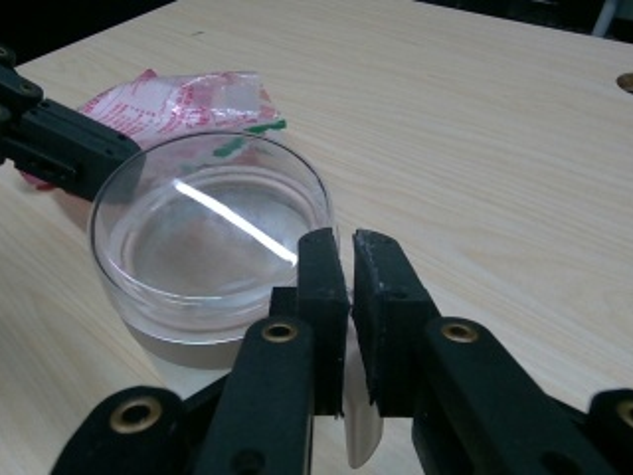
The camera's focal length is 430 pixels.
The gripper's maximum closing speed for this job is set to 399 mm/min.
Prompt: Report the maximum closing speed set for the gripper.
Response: The gripper's maximum closing speed is 399 mm/min.

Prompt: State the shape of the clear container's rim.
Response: The rim of the clear container is round.

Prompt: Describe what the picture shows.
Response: Black robot gripper fingers are in front of a clear round container on a light wooden table, with a crumpled pink and clear plastic package and another black robot part behind it.

Prompt: i need the depth for the point at [84, 363]
Give it in meters. Just the number.
Response: 0.216

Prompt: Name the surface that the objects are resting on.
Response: A light wood-grain tabletop.

